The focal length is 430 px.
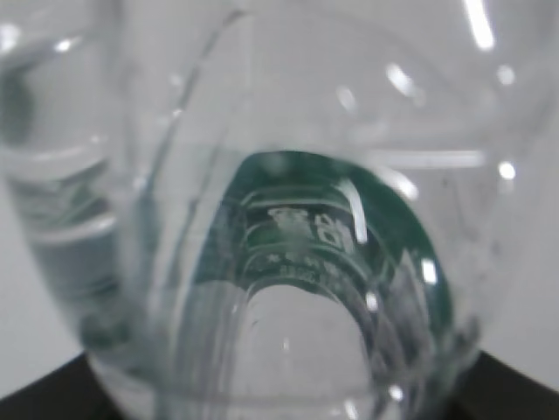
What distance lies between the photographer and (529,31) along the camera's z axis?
13.09 inches

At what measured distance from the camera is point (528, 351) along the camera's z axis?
262 mm

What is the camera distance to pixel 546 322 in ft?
0.870
